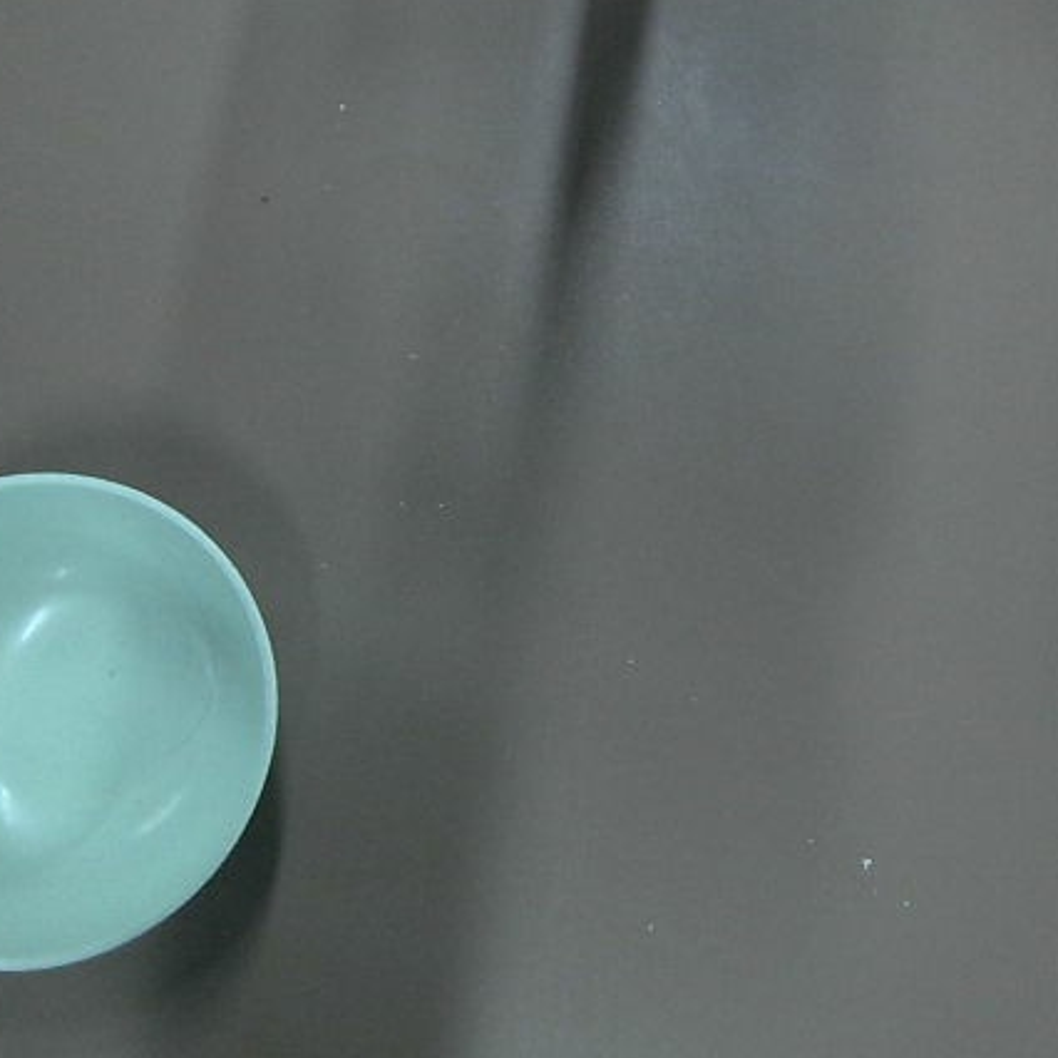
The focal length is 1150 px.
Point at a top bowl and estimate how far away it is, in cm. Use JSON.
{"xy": [43, 699], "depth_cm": 36.7}
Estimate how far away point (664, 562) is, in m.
0.391
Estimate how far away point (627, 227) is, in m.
0.411
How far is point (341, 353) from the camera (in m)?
0.398
